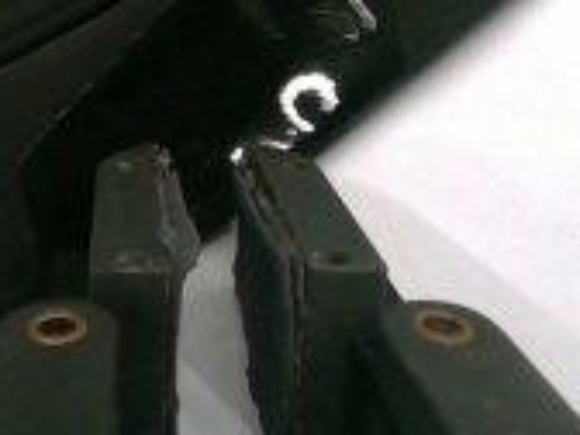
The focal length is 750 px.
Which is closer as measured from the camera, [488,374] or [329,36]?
[488,374]

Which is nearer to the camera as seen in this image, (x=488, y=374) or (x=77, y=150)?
(x=488, y=374)

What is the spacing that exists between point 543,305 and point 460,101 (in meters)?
0.031

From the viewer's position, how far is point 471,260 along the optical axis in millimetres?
116

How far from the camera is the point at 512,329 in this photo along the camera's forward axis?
11.2 cm

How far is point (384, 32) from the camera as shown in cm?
10.7

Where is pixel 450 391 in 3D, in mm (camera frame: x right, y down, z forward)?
(12, 13, 62)

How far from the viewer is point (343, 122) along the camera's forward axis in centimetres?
10.5

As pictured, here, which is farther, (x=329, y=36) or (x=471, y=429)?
(x=329, y=36)

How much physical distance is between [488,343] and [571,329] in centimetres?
4.9

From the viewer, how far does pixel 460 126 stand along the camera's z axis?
0.124m

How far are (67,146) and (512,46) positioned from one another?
0.069 metres

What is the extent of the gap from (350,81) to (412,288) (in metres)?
0.031

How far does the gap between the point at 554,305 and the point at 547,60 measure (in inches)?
1.61

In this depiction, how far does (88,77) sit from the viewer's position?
0.105m

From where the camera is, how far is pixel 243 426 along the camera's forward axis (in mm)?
106

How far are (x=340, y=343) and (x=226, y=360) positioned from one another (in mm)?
35

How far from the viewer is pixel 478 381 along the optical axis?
0.063 metres

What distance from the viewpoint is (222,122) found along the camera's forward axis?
0.337 feet

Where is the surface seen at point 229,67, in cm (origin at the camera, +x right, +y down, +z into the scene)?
(-0.9, -2.1, 10.4)

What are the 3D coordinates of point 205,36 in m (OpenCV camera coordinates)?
(-0.012, -0.026, 0.105)
